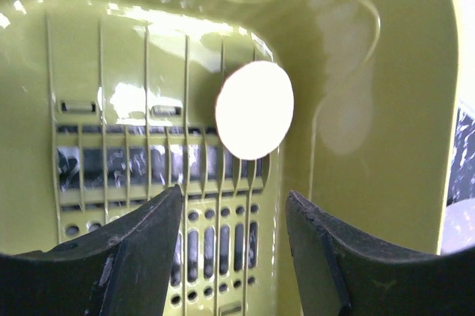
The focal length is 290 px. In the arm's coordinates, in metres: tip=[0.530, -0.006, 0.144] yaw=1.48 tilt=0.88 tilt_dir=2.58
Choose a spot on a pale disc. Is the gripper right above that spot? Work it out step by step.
Pale disc: at (255, 98)
Going straight down, the gripper lands at: (175, 170)
Error right in the image ~ 0.055 m
Error up in the image ~ 0.059 m
Image right, in the arm's axes = (cos(yaw), sin(yaw)) = (cos(1.48), sin(1.48)) = (0.091, 0.996)
Image up, in the arm's axes = (-sin(yaw), cos(yaw)) = (-0.996, 0.091)
Move = error right * image right + error up * image up = 0.055 * (0.091, 0.996) + 0.059 * (-0.996, 0.091) = (-0.054, 0.060) m
Goal = tip + move = (0.530, -0.006) + (-0.054, 0.060) = (0.476, 0.054) m
Length of the move = sqrt((-0.054)**2 + 0.060**2) = 0.081 m
Lined up (within 0.02 m)? 0.081 >= 0.02, so no
